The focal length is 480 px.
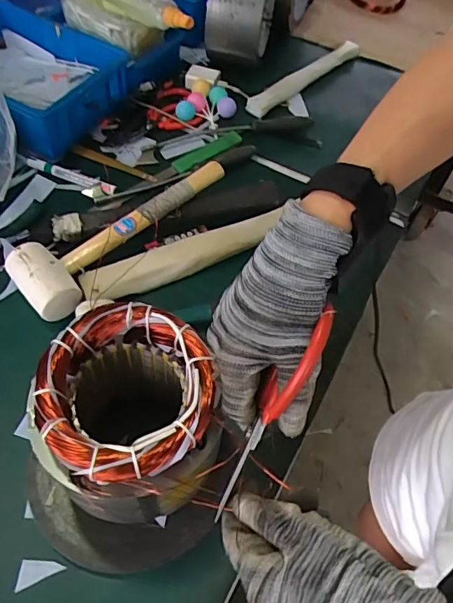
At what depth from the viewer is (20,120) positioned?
0.624 meters

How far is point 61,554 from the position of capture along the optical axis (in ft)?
1.395

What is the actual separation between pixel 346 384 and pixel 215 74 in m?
0.855

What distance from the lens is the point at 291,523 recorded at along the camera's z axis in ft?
0.921

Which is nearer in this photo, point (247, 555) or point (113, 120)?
point (247, 555)

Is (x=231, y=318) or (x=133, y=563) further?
(x=133, y=563)

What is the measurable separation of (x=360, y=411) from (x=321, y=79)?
0.831 metres

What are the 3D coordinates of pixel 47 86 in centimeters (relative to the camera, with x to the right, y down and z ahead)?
(-26.5, -32.0, 70.9)

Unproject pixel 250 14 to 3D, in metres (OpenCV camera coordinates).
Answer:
(0.038, -0.452, 0.751)

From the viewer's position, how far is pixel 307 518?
282mm

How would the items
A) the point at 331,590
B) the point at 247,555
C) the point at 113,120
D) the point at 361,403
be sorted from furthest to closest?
the point at 361,403
the point at 113,120
the point at 247,555
the point at 331,590

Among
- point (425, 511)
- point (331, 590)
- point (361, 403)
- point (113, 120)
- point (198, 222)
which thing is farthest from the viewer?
point (361, 403)

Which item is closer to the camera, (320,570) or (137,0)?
(320,570)

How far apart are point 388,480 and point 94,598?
0.332 metres

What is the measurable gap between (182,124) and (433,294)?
1.093m

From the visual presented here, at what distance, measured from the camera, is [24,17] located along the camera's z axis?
0.745 meters

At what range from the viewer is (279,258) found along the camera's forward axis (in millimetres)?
292

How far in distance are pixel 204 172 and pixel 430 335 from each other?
112.2 cm

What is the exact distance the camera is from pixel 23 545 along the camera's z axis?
1.418 ft

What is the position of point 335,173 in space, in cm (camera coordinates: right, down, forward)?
(6.6, -7.8, 29.2)

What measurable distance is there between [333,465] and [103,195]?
0.896 m

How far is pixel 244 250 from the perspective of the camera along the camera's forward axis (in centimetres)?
60.4

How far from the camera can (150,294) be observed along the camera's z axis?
0.575m
